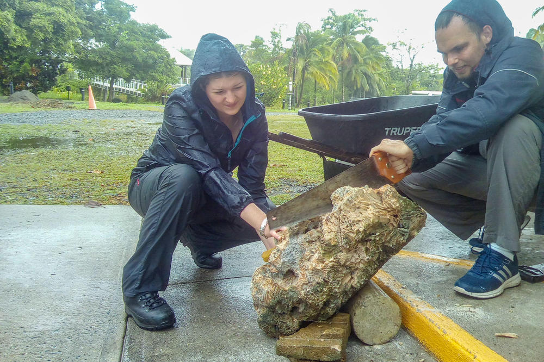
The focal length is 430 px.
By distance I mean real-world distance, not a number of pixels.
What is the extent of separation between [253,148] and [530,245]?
2248mm

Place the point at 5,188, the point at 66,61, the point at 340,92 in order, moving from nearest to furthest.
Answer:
the point at 5,188 < the point at 66,61 < the point at 340,92

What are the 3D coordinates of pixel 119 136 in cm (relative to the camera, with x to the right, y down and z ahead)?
(-349, -103, 988)

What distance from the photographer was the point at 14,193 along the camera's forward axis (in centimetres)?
493

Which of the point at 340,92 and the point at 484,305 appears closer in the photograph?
the point at 484,305

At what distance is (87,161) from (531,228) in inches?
250

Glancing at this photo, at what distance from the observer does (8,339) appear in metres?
2.10

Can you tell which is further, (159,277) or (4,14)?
(4,14)

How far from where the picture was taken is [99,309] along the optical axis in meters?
2.43

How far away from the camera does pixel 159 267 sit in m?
2.26

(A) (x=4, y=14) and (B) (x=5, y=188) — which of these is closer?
(B) (x=5, y=188)

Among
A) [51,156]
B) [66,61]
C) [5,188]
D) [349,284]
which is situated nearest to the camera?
[349,284]

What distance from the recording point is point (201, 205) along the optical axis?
2611 mm

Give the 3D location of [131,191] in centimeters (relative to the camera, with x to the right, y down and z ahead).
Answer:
(-89, 7, 273)

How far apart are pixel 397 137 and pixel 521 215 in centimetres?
123

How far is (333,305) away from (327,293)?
0.10m

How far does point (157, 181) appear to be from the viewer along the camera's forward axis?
2.41m

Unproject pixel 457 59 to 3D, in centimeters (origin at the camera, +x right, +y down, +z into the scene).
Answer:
(112, -73, 259)

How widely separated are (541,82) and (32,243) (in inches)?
143

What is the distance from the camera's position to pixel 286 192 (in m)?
5.33

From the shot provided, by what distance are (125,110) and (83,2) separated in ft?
79.6

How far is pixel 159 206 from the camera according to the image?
2.27 metres

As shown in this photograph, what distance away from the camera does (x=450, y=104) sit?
9.37 ft
